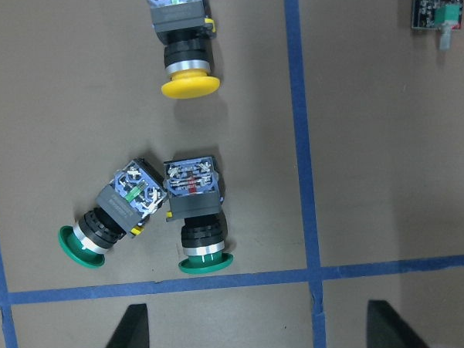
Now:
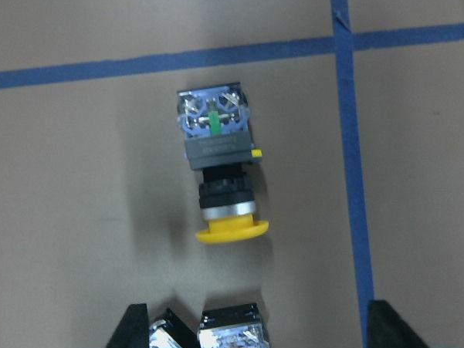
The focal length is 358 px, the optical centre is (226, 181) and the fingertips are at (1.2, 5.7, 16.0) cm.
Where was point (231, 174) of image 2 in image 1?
[187, 37]
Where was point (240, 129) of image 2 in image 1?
[195, 0]
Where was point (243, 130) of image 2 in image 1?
[197, 0]
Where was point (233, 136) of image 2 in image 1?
[189, 5]
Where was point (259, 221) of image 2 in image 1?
[211, 76]
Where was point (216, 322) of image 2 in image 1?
[179, 161]
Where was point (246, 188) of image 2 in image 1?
[200, 48]
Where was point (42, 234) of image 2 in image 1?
[43, 98]
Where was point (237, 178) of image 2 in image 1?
[192, 40]
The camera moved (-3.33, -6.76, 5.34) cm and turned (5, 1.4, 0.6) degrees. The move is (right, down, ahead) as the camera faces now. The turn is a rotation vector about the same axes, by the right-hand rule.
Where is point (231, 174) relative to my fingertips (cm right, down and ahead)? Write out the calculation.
In image 1: (187, 37)
Lens distortion: small
Without the rotation = (187, 37) rotated by (-5, -1.4, -0.6) degrees = (178, 72)
Disparity in y = 72 − 174 = -102 px
Pixels from centre = 72 − 181 = -109 px
Depth = (focal length × move down − pixels from centre × move ahead) / disparity = (358 × (-6.76) − (-109) × 5.34) / (-102) = (-2420.08 − (-582.06)) / (-102) = -1838.02 / (-102) = 18.0 cm
Right of the camera = (x − centre x) × depth / focal length = (231 − 226) × 18.0 / 358 = 0.3 cm
Down from the camera = (y − centre y) × depth / focal length = (174 − 181) × 18.0 / 358 = -0.4 cm
Offset = (right, down, depth) − fingertips = (0.3, -0.4, 18.0) − (1.2, 5.7, 16.0) = (-0.9, -6.1, 2.0) cm
Between the fingers? no
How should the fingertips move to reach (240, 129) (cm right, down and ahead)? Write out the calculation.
In image 1: (195, 0)
Lens distortion: small
Without the rotation = (195, 0) rotated by (-5, -1.4, -0.6) degrees = (186, 38)
Disparity in y = 38 − 129 = -91 px
Pixels from centre = 38 − 181 = -143 px
Depth = (focal length × move down − pixels from centre × move ahead) / disparity = (358 × (-6.76) − (-143) × 5.34) / (-91) = (-2420.08 − (-763.62)) / (-91) = -1656.46 / (-91) = 18.2 cm
Right of the camera = (x − centre x) × depth / focal length = (240 − 226) × 18.2 / 358 = 0.7 cm
Down from the camera = (y − centre y) × depth / focal length = (129 − 181) × 18.2 / 358 = -2.6 cm
Offset = (right, down, depth) − fingertips = (0.7, -2.6, 18.2) − (1.2, 5.7, 16.0) = (-0.5, -8.3, 2.2) cm
Between the fingers? no
